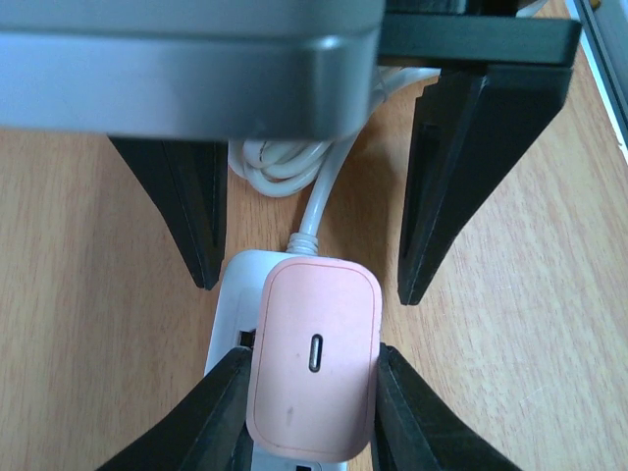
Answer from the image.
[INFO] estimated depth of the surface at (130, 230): 0.176 meters
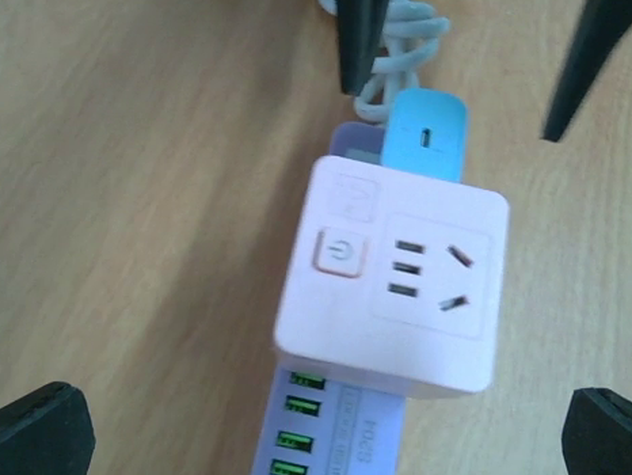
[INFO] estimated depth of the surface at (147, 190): 0.247 meters
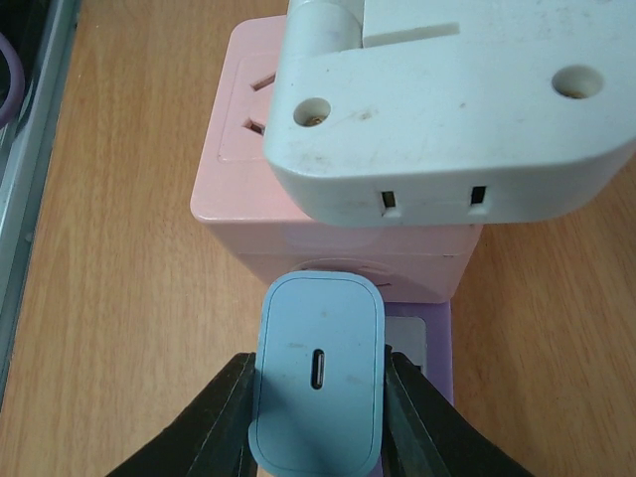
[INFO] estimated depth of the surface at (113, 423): 0.164 meters
